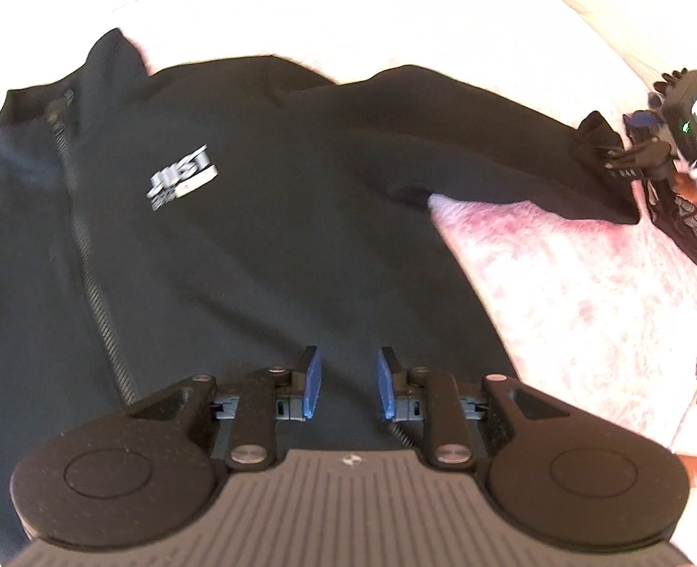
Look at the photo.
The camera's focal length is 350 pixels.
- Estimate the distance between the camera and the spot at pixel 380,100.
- 270 millimeters
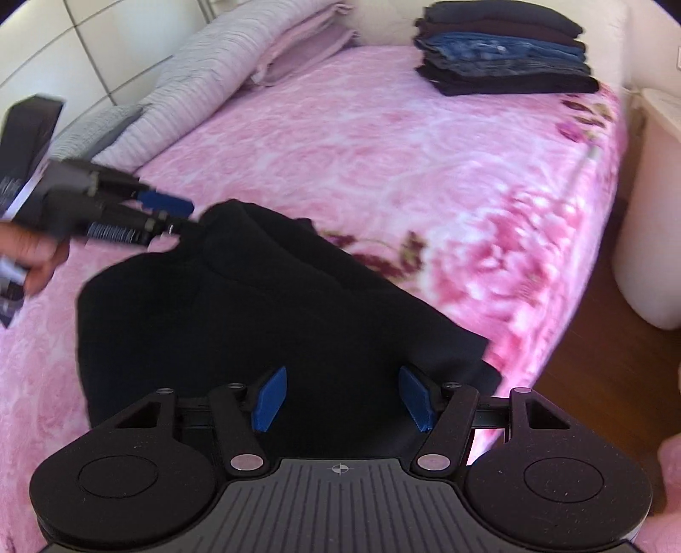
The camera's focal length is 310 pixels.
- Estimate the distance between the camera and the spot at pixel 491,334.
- 209 millimeters
